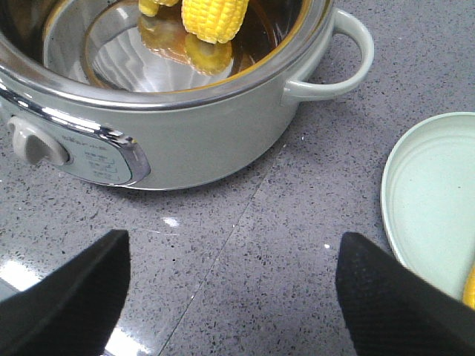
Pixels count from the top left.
Question: How far is the cooking pot beyond where the jaws currently end, along the gripper axis (inches)? Just the number.
Answer: 3.5

Question: Where do I need to move, side to side and up and down, to be pointing at the cooking pot (inches)?
Answer: left: 3.1 / up: 1.2

